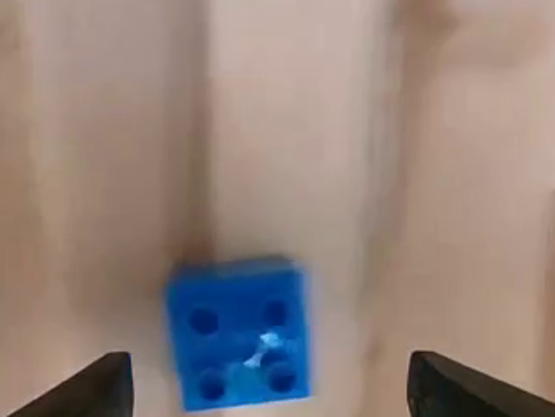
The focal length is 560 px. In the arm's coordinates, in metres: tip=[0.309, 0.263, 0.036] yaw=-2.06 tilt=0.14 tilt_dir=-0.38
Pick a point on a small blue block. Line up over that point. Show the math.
Small blue block: at (240, 333)
Where the gripper would land: (271, 340)
Gap right in the image ≈ -0.007 m
Gap up in the image ≈ 0.002 m
Image right, in the arm's axes = (cos(yaw), sin(yaw)) = (cos(-2.06), sin(-2.06)) = (-0.470, -0.883)
Image up, in the arm's axes = (-sin(yaw), cos(yaw)) = (0.883, -0.470)
Move = gap right × image right + gap up × image up = -0.007 × (-0.470, -0.883) + 0.002 × (0.883, -0.470) = (0.005, 0.005) m
Target = tip + move = (0.309, 0.263) + (0.005, 0.005) = (0.314, 0.268) m
Distance to move = √(0.005² + 0.005²) = 0.007 m
Lined up already (within 0.02 m)? 0.007 < 0.02, so yes
